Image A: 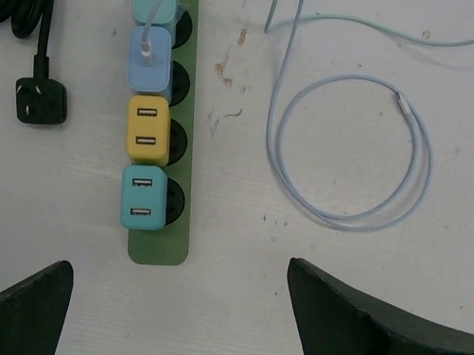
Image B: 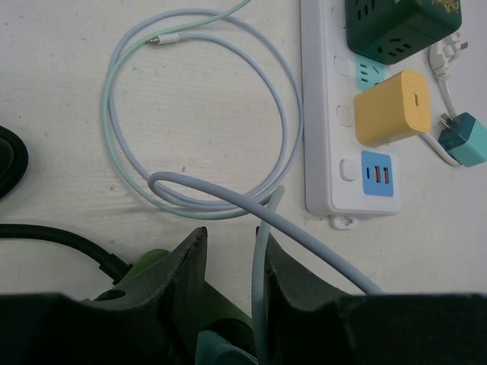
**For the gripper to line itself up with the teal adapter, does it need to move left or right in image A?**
left

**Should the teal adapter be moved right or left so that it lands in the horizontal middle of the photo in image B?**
left

